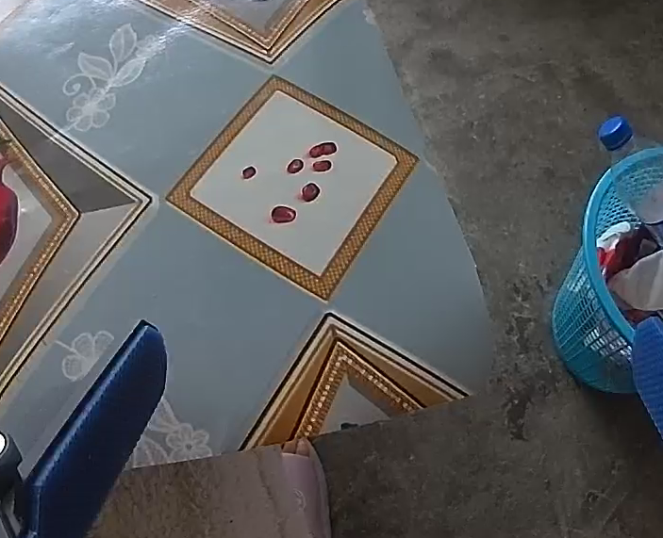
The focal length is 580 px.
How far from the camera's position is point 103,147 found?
20.9 centimetres

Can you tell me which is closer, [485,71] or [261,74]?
[261,74]

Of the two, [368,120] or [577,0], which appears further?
[577,0]

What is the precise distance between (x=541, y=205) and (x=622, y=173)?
22.1 cm

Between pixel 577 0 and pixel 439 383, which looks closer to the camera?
pixel 439 383

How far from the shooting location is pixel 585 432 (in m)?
0.629

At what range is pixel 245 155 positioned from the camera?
0.207 m

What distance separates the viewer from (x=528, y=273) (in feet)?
2.328

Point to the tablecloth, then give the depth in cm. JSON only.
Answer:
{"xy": [43, 70], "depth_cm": 22.6}

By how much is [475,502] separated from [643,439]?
0.223m

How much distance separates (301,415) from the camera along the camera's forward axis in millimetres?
170

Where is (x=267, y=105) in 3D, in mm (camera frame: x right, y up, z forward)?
(-25, 62, 216)

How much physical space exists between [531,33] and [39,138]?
87.8 cm

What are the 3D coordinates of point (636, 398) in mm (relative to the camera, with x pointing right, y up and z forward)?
(369, -175, 641)

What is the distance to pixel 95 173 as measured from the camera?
0.667 ft

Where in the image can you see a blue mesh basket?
(590, 315)

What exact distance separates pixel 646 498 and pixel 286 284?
625 mm

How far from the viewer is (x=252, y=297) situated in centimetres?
18.4

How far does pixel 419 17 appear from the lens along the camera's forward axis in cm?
88.9
